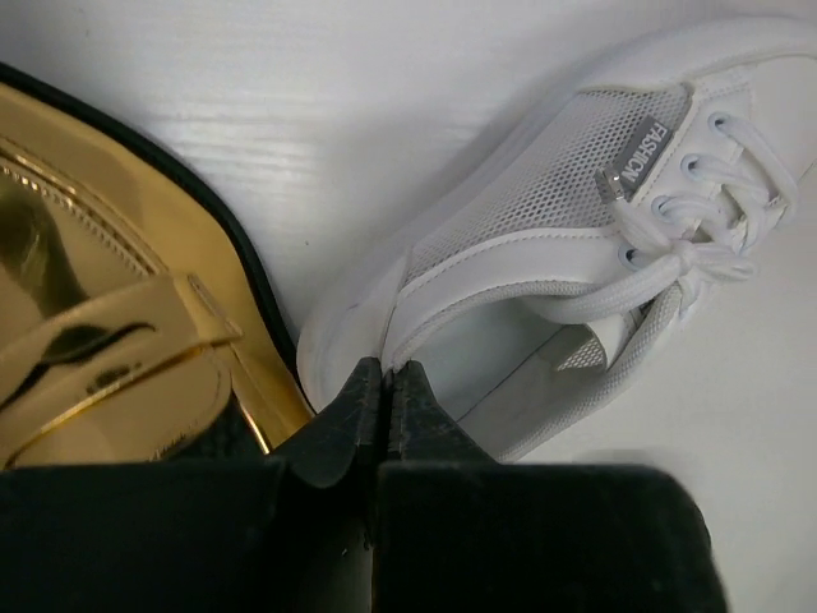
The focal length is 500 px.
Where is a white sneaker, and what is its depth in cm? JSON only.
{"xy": [531, 290], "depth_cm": 14.0}
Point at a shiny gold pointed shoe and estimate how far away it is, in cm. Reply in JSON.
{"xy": [146, 345], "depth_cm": 15.8}
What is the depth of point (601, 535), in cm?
3.0
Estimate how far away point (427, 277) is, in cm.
14.2
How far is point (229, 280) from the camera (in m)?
0.186
